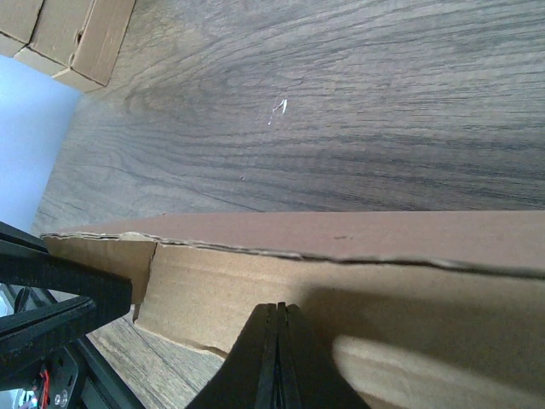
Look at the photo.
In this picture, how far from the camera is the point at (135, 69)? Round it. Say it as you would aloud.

Forty-six centimetres.

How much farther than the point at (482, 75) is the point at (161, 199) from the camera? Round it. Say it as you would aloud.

Sixteen centimetres.

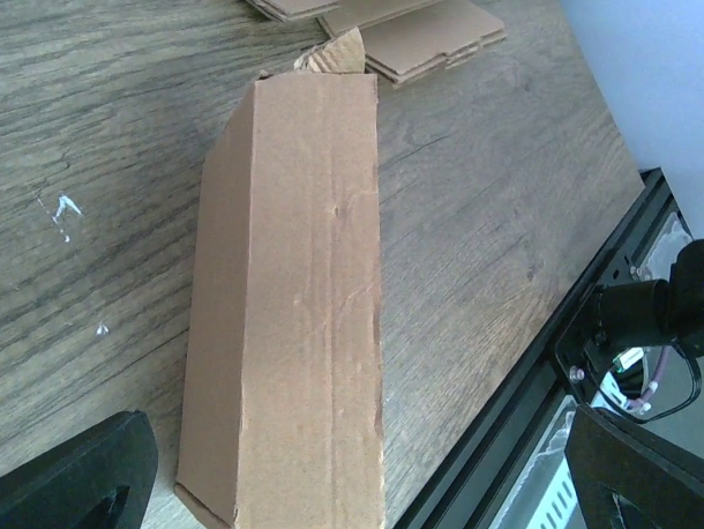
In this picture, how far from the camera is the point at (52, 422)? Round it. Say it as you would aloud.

Twenty centimetres.

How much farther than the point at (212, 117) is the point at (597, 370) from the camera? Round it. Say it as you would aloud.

Fifteen centimetres.

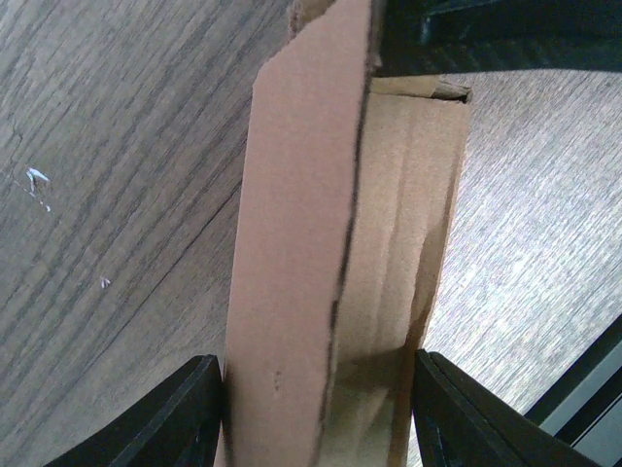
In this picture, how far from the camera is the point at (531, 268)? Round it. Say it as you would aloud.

Eighteen centimetres.

